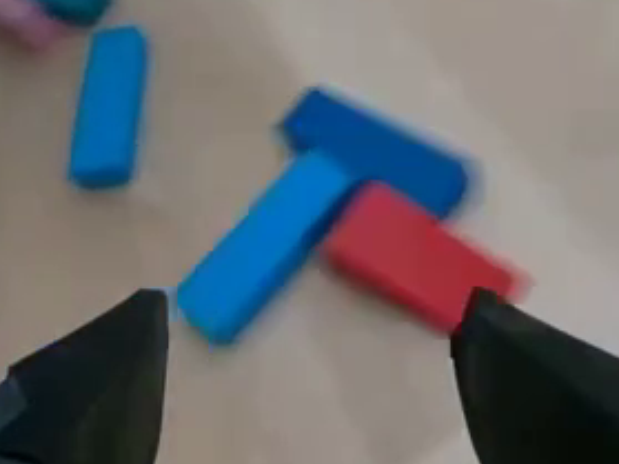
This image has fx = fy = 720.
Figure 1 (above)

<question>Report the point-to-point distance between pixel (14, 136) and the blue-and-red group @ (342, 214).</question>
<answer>170 millimetres.</answer>
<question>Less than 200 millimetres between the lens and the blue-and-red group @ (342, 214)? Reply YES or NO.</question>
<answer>NO.</answer>
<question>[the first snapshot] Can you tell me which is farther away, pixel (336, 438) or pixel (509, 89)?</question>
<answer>Pixel (509, 89).</answer>
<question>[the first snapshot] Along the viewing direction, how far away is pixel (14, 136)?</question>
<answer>328 millimetres.</answer>
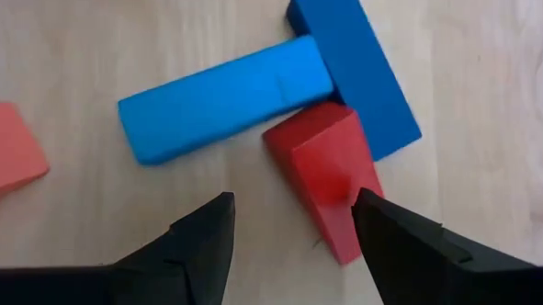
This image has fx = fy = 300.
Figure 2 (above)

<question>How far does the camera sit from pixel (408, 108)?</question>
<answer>118 millimetres.</answer>
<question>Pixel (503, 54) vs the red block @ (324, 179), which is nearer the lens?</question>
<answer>The red block @ (324, 179).</answer>
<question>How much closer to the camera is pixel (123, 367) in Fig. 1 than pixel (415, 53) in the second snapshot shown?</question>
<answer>59 millimetres.</answer>
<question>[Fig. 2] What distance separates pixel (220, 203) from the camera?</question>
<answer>93 millimetres.</answer>
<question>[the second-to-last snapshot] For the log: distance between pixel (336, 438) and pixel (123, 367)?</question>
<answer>169 millimetres.</answer>
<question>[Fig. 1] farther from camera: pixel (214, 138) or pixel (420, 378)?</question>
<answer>Pixel (214, 138).</answer>
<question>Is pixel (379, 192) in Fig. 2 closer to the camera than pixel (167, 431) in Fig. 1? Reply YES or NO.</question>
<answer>YES.</answer>
